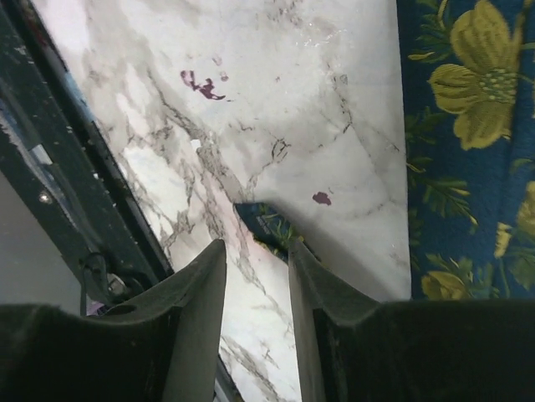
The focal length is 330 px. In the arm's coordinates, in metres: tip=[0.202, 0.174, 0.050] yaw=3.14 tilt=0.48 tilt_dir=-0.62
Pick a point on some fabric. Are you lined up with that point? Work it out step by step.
Fabric: pixel (469, 67)
Where the gripper would land: (287, 199)
Gap right in the picture ≈ 0.067 m
Gap up in the picture ≈ 0.076 m
Picture right, in the arm's axes = (cos(yaw), sin(yaw)) = (cos(3.14), sin(3.14)) = (-1.000, 0.002)
Picture up, in the arm's axes = (-sin(yaw), cos(yaw)) = (-0.002, -1.000)
Move = gap right × picture right + gap up × picture up = 0.067 × (-1.000, 0.002) + 0.076 × (-0.002, -1.000) = (-0.067, -0.076) m
Goal = tip + move = (0.202, 0.174) + (-0.067, -0.076) = (0.135, 0.098) m
Distance to move = √((-0.067)² + (-0.076)²) = 0.101 m
Lined up (within 0.02 m)? 0.101 ≥ 0.02, so no
